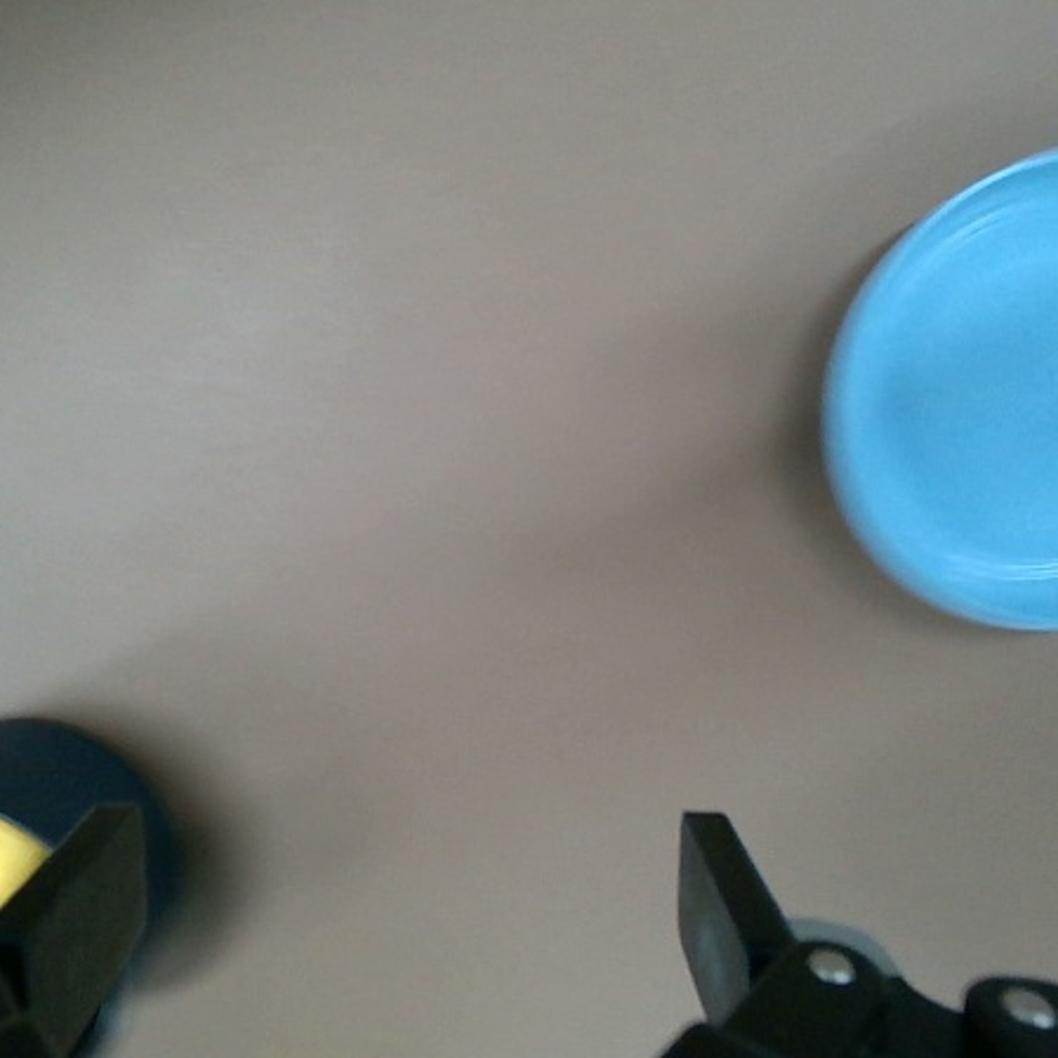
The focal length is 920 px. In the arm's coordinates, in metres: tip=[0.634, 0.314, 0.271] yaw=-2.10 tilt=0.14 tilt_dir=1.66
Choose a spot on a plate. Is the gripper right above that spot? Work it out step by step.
Plate: at (1026, 385)
Where the gripper would land: (516, 509)
Gap right in the picture ≈ 0.223 m
Gap up in the picture ≈ 0.059 m
Picture right, in the arm's axes = (cos(yaw), sin(yaw)) = (cos(-2.10), sin(-2.10)) = (-0.505, -0.863)
Picture up, in the arm's axes = (-sin(yaw), cos(yaw)) = (0.863, -0.505)
Move = gap right × picture right + gap up × picture up = 0.223 × (-0.505, -0.863) + 0.059 × (0.863, -0.505) = (-0.062, -0.222) m
Goal = tip + move = (0.634, 0.314) + (-0.062, -0.222) = (0.572, 0.092) m
Distance to move = √((-0.062)² + (-0.222)²) = 0.230 m
Lined up (within 0.02 m)? 0.230 ≥ 0.02, so no
